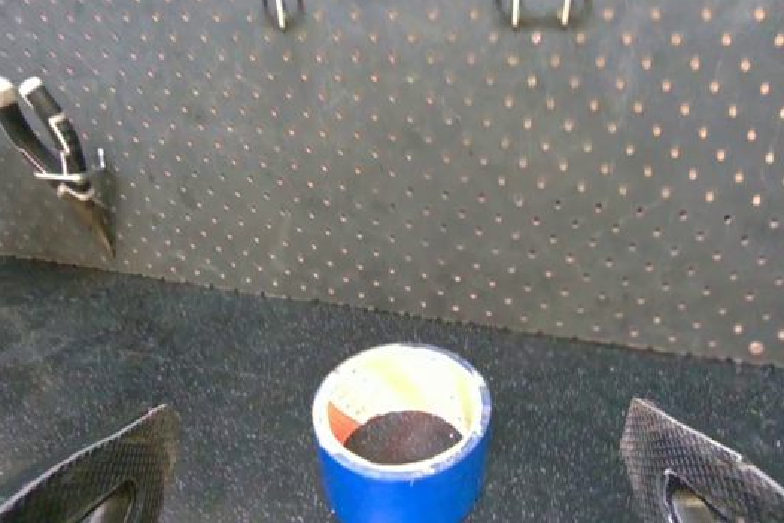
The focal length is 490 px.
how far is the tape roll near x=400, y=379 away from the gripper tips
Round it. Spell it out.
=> Nineteen centimetres
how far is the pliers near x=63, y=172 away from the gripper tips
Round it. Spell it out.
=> Forty-two centimetres
